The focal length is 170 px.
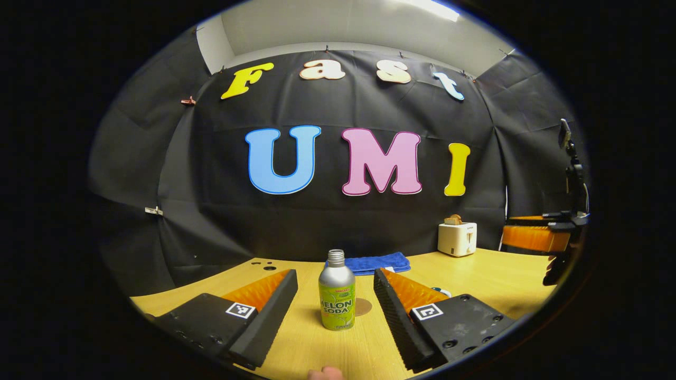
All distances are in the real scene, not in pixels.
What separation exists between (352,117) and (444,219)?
657 millimetres

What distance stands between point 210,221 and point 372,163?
2.462 ft

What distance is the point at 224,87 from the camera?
61.7 centimetres

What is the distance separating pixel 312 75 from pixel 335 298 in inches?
38.71

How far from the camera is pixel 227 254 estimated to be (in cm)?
57.3

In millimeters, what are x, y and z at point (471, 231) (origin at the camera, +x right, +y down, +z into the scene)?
(532, 172, 503)

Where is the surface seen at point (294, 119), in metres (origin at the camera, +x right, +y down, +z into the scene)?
(-0.181, -0.356, 0.632)

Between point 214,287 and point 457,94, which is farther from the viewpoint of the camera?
point 457,94

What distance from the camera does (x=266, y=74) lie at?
0.642 meters

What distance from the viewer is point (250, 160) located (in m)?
0.607

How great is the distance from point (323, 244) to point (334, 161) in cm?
36.5

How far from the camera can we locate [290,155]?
24.42 inches

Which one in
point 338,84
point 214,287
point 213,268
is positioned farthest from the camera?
point 338,84

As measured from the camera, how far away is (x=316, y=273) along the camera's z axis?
0.520m

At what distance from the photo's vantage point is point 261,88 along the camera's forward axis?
63.1 cm

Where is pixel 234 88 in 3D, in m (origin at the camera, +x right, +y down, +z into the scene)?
(-0.569, -0.655, 0.621)

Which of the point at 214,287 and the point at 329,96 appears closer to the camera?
the point at 214,287

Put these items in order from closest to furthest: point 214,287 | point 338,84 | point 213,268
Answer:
point 214,287 → point 213,268 → point 338,84

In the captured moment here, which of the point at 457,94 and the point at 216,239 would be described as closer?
the point at 216,239

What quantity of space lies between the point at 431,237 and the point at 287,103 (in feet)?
3.090

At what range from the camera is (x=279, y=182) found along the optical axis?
0.609 metres

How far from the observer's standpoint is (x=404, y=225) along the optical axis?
645 millimetres

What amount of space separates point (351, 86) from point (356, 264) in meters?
0.873
